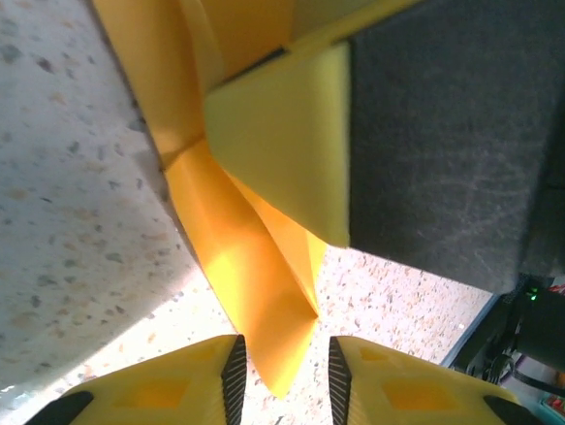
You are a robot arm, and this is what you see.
Input: Taking depth into account, what's the distance between pixel (344,341) and pixel (272,42) (inches)? Format: JSON
Output: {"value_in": 3.2}
Input: Tell me the distance between pixel (156,65) and pixel (16,382). (in inches) Format: JSON
Output: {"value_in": 3.1}
Input: Compute the norm of the vector from pixel (293,169) to pixel (31,188). (in inches) Format: JSON
Output: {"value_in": 2.1}
Input: What's the camera's distance to pixel (293,169) (inches)? Format: JSON
Output: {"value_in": 2.7}
Input: farther from camera: pixel (272,42) or pixel (31,188)? Format: JSON
Output: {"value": "pixel (272,42)"}
Input: How far off is pixel (344,341) from whoever took this picture (inches)? Format: JSON
Output: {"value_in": 3.3}
